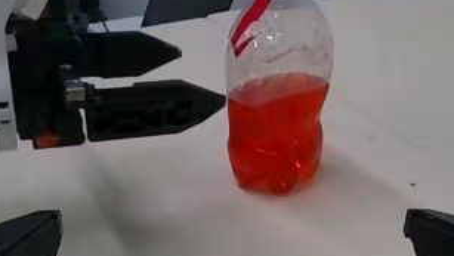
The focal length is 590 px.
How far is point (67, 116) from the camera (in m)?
0.31
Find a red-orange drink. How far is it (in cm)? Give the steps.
Position in the image: (275, 138)
Edge pixels: (229, 133), (321, 133)
Apparent size = 321 - 229 = 92 px
Physical size ≈ 5.7 cm
Depth = focal length · physical size / apparent size = 590 · 5.7 / 92 = 36.6 cm
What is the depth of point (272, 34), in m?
0.32
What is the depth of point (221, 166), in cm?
40.5
